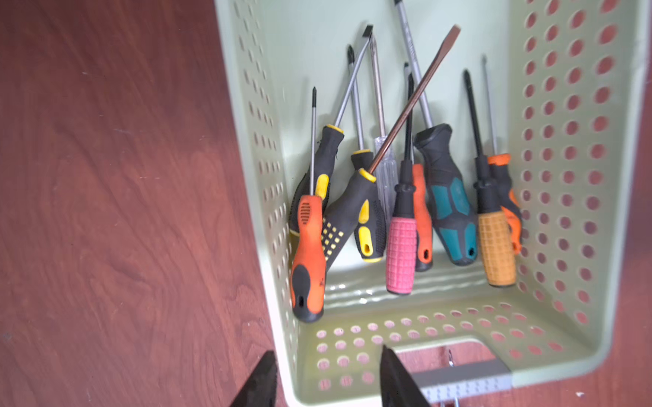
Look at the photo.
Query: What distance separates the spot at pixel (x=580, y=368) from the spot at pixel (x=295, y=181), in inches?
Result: I get 9.3 in.
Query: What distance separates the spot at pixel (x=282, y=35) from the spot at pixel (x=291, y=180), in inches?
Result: I get 4.2 in.
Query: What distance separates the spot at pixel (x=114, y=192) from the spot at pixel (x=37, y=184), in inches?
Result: I get 2.4 in.
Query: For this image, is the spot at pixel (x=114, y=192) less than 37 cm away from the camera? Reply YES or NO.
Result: YES
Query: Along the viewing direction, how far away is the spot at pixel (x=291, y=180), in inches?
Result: 8.6 in from the camera.
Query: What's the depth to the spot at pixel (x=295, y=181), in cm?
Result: I'd say 21.8 cm.
